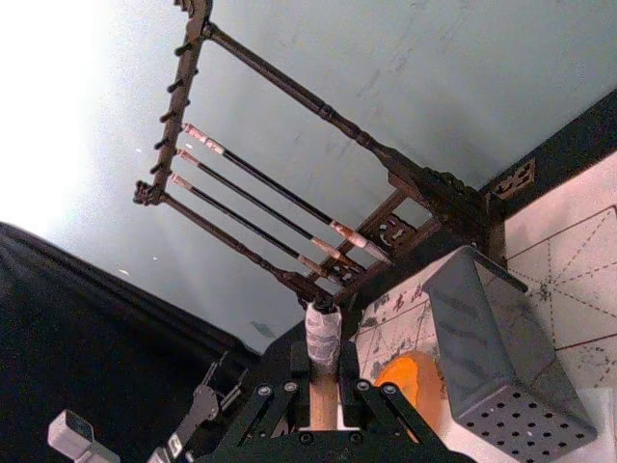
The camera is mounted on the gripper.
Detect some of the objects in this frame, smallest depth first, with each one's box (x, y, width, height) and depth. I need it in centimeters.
gray metal box: [424, 247, 173, 216]; 17.9 cm
orange object: [375, 351, 71, 83]; 32.4 cm
dark wooden brush rack: [134, 0, 368, 303]; 34.6 cm
black curtain: [0, 224, 259, 239]; 98.0 cm

